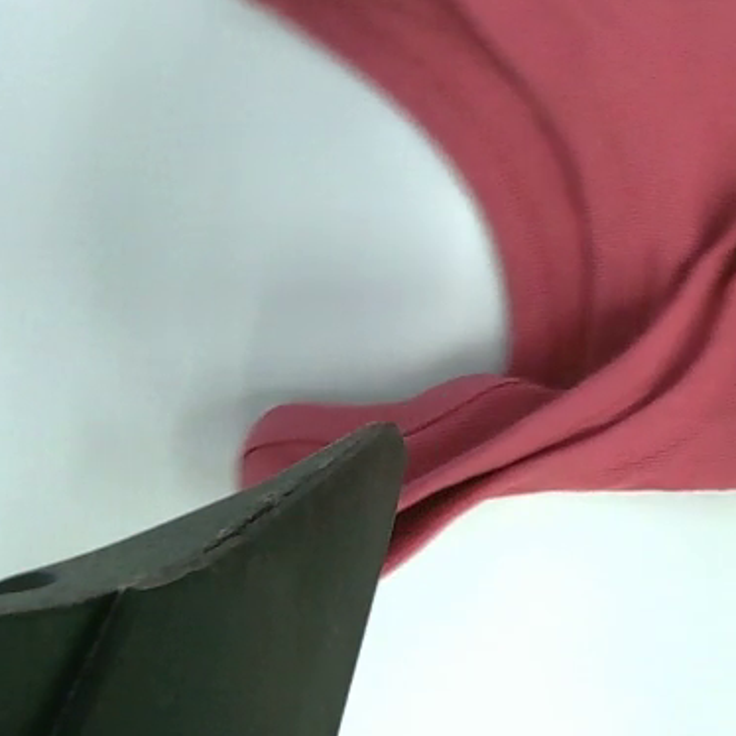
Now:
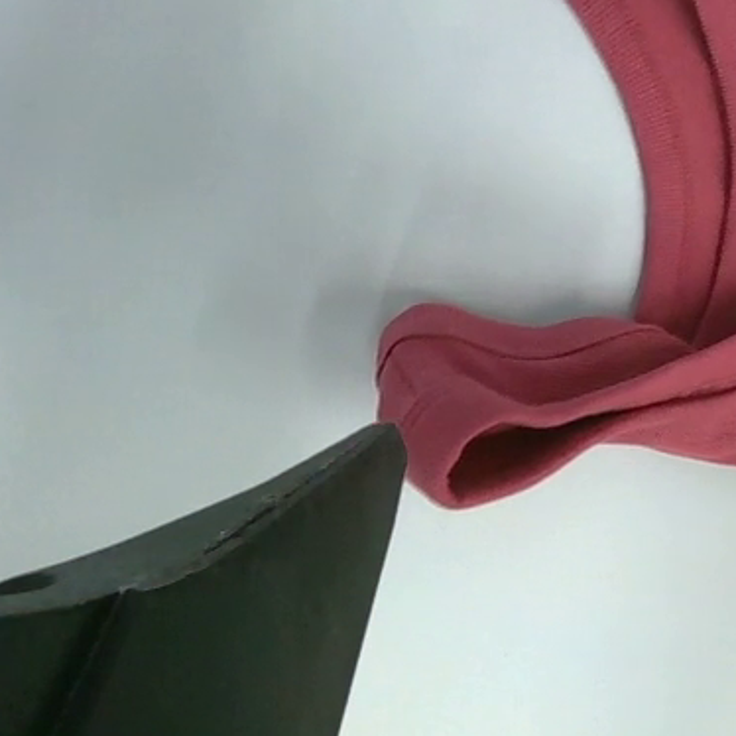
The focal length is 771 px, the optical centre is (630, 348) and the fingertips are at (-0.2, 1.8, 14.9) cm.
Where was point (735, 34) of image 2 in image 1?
[547, 55]
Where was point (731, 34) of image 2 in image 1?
[543, 57]
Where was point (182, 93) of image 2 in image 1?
out of view
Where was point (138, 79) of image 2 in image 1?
out of view
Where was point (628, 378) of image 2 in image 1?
[492, 437]
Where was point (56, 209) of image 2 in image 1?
out of view
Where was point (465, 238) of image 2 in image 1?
[311, 331]
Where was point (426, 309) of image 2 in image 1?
[280, 412]
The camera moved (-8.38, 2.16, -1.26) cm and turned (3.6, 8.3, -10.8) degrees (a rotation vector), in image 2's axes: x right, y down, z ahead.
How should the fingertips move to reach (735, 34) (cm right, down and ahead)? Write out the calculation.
Match in image 1: (547, 55)
Lens distortion: small
With the camera's turn undone = (547, 55) rotated by (-3.6, -8.3, 10.8) degrees = (488, 83)
Shift in x = 488 − 735 = -247 px
Pixels from centre = 488 − 630 = -142 px
Depth = (focal length × move right − pixels from centre × move ahead) / shift = (771 × (-8.38) − (-142) × (-1.26)) / (-247) = (-6460.98 − 178.92) / (-247) = -6639.9 / (-247) = 26.9 cm
Right of the camera = (x − centre x) × depth / focal length = (735 − 630) × 26.9 / 771 = 3.7 cm
Down from the camera = (y − centre y) × depth / focal length = (34 − 348) × 26.9 / 771 = -11.0 cm
From the fingertips = (right, down, depth) − fingertips = (3.7, -11.0, 26.9) − (-0.2, 1.8, 14.9) = (3.9, -12.8, 12.0) cm
Between the fingers? no
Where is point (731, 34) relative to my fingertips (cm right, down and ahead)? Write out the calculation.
Match in image 1: (543, 57)
Lens distortion: small
With the camera's turn undone = (543, 57) rotated by (-3.6, -8.3, 10.8) degrees = (483, 84)
Shift in x = 483 − 731 = -248 px
Pixels from centre = 483 − 630 = -147 px
Depth = (focal length × move right − pixels from centre × move ahead) / shift = (771 × (-8.38) − (-147) × (-1.26)) / (-248) = (-6460.98 − 185.22) / (-248) = -6646.2 / (-248) = 26.8 cm
Right of the camera = (x − centre x) × depth / focal length = (731 − 630) × 26.8 / 771 = 3.5 cm
Down from the camera = (y − centre y) × depth / focal length = (34 − 348) × 26.8 / 771 = -10.9 cm
From the fingertips = (right, down, depth) − fingertips = (3.5, -10.9, 26.8) − (-0.2, 1.8, 14.9) = (3.7, -12.7, 11.9) cm
Between the fingers? no
